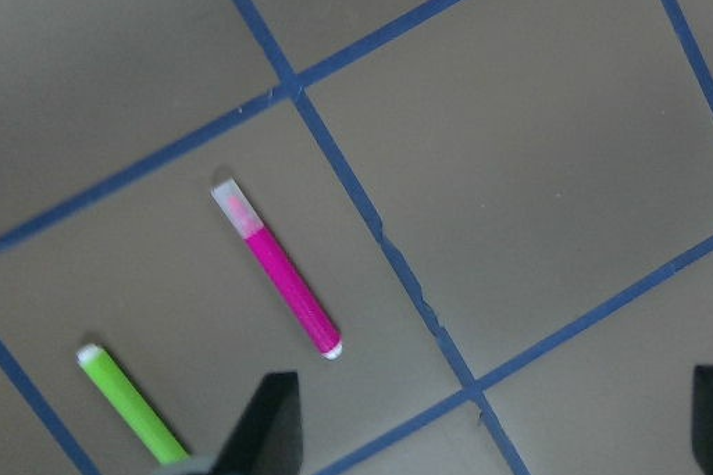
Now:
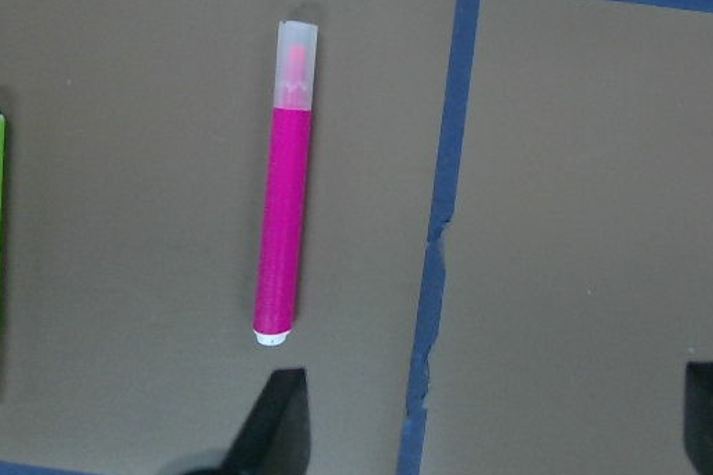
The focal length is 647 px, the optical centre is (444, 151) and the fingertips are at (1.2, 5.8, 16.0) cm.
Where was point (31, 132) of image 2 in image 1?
[121, 341]
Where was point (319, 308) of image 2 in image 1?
[347, 317]
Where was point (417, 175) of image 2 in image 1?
[347, 215]
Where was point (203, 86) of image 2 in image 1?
[192, 252]
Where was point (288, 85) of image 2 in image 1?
[241, 221]
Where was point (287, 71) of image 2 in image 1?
[234, 214]
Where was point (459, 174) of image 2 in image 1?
[368, 197]
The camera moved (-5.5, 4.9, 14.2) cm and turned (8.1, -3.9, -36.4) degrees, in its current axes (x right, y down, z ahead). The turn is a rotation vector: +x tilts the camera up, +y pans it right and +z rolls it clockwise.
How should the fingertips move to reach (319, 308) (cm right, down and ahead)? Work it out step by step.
Match in image 1: (347, 317)
Lens distortion: small
With the camera's turn undone = (347, 317) rotated by (-8.1, 3.9, 36.4) degrees = (276, 329)
Parallax in x = 276 - 319 = -43 px
Pixels from centre = 276 - 444 = -168 px
Depth = (focal length · move right - pixels from centre · move ahead) / parallax = (647 · (-5.5) - (-168) · 14.2) / (-43) = (-3558.5 - (-2385.6)) / (-43) = -1172.9 / (-43) = 27.3 cm
Right of the camera = (x - centre x) · depth / focal length = (319 - 444) · 27.3 / 647 = -5.3 cm
Down from the camera = (y - centre y) · depth / focal length = (308 - 151) · 27.3 / 647 = 6.6 cm
Offset = (right, down, depth) - fingertips = (-5.3, 6.6, 27.3) - (1.2, 5.8, 16.0) = (-6.5, 0.8, 11.3) cm
Would closing now pinch that exact spot? no
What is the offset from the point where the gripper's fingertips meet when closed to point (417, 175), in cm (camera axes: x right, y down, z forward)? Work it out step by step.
Match in image 1: (347, 215)
Lens distortion: small
With the camera's turn undone = (347, 215) rotated by (-8.1, 3.9, 36.4) degrees = (340, 244)
Parallax in x = 340 - 417 = -77 px
Pixels from centre = 340 - 444 = -104 px
Depth = (focal length · move right - pixels from centre · move ahead) / parallax = (647 · (-5.5) - (-104) · 14.2) / (-77) = (-3558.5 - (-1476.8)) / (-77) = -2081.7 / (-77) = 27.0 cm
Right of the camera = (x - centre x) · depth / focal length = (417 - 444) · 27.0 / 647 = -1.1 cm
Down from the camera = (y - centre y) · depth / focal length = (175 - 151) · 27.0 / 647 = 1.0 cm
Offset = (right, down, depth) - fingertips = (-1.1, 1.0, 27.0) - (1.2, 5.8, 16.0) = (-2.3, -4.8, 11.0) cm
Would closing now pinch that exact spot? no
